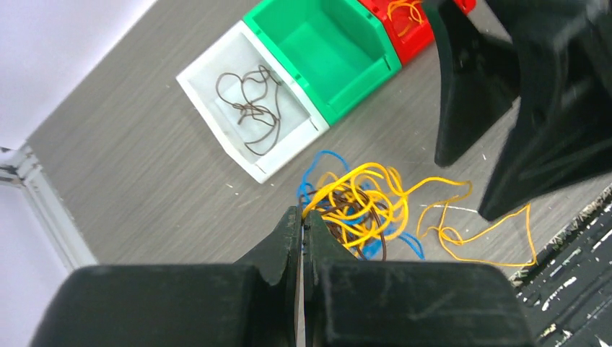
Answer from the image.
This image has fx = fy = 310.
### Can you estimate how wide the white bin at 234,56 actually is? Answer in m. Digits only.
0.12

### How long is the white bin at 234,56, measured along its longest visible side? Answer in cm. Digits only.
19

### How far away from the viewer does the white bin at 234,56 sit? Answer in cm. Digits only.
44

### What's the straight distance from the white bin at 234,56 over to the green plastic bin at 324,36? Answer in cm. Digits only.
14

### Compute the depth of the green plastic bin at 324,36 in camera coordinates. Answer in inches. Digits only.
18

